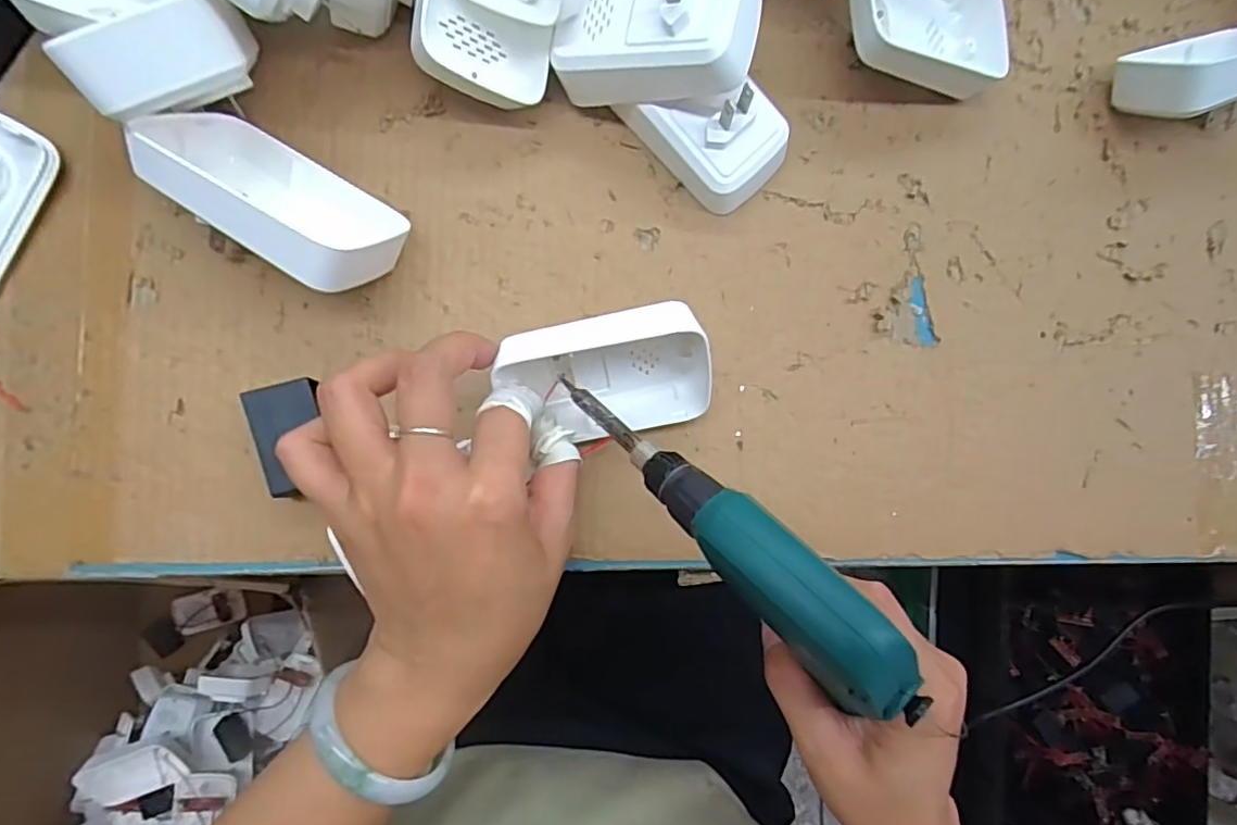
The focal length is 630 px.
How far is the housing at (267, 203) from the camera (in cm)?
27.4
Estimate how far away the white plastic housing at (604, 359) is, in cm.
29.2
